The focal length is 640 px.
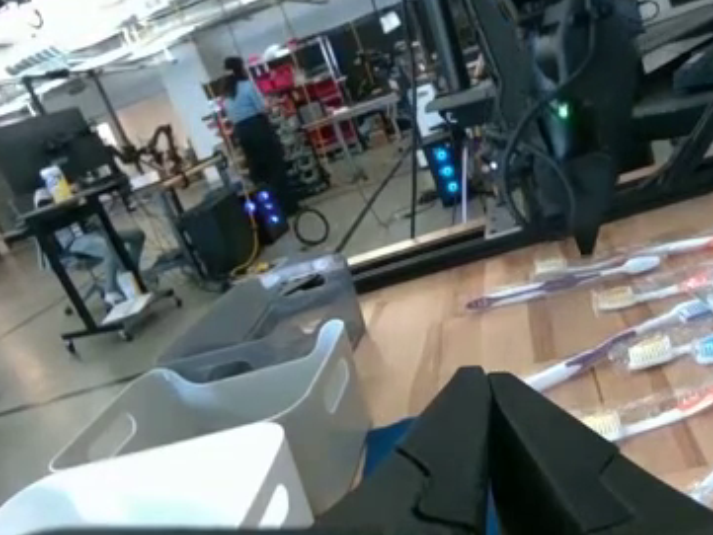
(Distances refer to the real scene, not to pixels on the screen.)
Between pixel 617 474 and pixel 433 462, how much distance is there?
20 millimetres

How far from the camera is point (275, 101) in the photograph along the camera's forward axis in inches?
189.15

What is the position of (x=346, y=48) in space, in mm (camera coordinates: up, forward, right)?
(1600, 4746, -57)

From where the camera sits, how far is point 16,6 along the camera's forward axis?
477.6 centimetres

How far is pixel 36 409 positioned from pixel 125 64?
2.768m

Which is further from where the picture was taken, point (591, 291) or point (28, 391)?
point (28, 391)

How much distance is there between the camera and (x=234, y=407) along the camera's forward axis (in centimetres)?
52.4

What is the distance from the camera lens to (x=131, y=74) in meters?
4.901

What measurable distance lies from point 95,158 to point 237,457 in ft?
13.402

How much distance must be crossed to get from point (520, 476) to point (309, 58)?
4.962 meters

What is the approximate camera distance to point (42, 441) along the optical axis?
279.0cm

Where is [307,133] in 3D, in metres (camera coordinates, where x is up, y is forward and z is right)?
(0.981, 4.781, -0.344)

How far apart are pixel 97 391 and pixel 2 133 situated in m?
1.699

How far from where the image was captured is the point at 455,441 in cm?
7.6

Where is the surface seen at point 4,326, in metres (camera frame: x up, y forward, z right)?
(-0.415, 4.690, -2.412)

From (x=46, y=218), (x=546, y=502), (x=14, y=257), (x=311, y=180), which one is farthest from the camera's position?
(x=14, y=257)

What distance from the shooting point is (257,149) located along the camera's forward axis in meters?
4.742

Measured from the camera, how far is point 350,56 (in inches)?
186.86

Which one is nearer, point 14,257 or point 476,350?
point 476,350

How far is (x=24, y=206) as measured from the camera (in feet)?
12.554

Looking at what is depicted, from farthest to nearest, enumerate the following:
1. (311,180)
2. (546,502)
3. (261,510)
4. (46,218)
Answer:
(311,180) > (46,218) > (261,510) > (546,502)

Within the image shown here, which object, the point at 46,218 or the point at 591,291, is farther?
the point at 46,218

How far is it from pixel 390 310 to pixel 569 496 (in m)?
0.520
